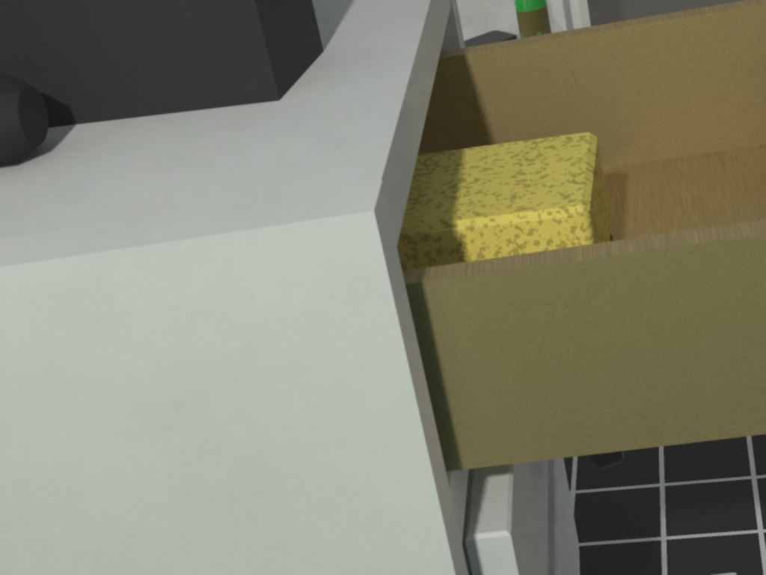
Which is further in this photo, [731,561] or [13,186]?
[731,561]

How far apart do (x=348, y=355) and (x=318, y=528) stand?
0.160 feet

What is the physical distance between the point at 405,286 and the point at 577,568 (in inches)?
10.60

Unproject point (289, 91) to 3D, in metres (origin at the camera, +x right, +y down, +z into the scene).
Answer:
(-0.026, -0.055, 0.407)

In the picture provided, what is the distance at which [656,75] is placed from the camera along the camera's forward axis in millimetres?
510

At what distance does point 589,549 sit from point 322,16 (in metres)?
0.403

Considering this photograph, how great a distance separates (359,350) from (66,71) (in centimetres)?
14.3

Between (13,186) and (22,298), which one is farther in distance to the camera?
(13,186)

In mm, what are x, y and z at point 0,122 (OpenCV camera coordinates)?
(-101, -43, 384)

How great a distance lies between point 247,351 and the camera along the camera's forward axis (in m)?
0.331

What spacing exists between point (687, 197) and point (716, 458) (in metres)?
0.379

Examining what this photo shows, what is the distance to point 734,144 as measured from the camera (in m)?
0.518

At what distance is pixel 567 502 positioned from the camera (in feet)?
1.911

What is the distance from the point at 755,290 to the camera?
1.121 feet

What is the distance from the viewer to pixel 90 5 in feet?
1.321

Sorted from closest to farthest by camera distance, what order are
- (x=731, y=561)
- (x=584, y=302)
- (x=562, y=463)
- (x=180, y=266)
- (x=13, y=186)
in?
(x=180, y=266) < (x=584, y=302) < (x=13, y=186) < (x=562, y=463) < (x=731, y=561)

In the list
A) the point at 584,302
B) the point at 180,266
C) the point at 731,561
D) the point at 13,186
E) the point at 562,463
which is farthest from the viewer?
the point at 731,561

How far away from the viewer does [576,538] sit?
60.3cm

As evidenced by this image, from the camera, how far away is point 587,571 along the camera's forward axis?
2.512ft

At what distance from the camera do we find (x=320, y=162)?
348 millimetres

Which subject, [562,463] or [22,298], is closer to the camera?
[22,298]

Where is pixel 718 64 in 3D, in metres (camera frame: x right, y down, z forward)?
(0.117, -0.077, 0.506)

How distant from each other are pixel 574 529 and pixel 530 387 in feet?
0.844
